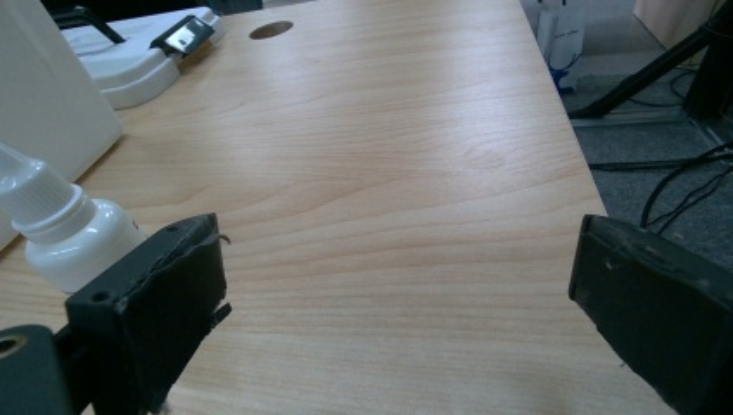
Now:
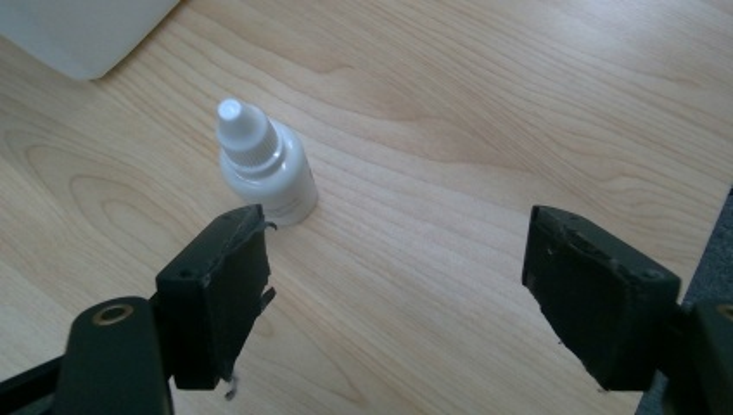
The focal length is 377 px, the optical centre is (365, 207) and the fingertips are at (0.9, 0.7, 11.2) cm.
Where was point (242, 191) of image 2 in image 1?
[49, 265]
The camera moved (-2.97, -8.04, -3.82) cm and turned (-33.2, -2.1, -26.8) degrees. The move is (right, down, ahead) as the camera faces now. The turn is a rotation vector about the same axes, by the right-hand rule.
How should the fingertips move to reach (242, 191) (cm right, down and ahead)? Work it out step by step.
In image 1: (49, 265)
Lens distortion: small
Without the rotation = (49, 265) rotated by (33.2, 2.1, 26.8) degrees = (73, -139)
Parallax in y = -139 − 191 = -330 px
Pixels from centre = -139 − 207 = -346 px
Depth = (focal length × move down − pixels from centre × move ahead) ÷ parallax = (377 × (-8.04) − (-346) × (-3.82)) ÷ (-330) = (-3031.08 − 1321.72) ÷ (-330) = -4352.8 ÷ (-330) = 13.2 cm
Right of the camera = (x − centre x) × depth ÷ focal length = (242 − 365) × 13.2 ÷ 377 = -4.3 cm
Down from the camera = (y − centre y) × depth ÷ focal length = (191 − 207) × 13.2 ÷ 377 = -0.6 cm
From the fingertips = (right, down, depth) − fingertips = (-4.3, -0.6, 13.2) − (0.9, 0.7, 11.2) = (-5.2, -1.3, 2.0) cm
Between the fingers? no
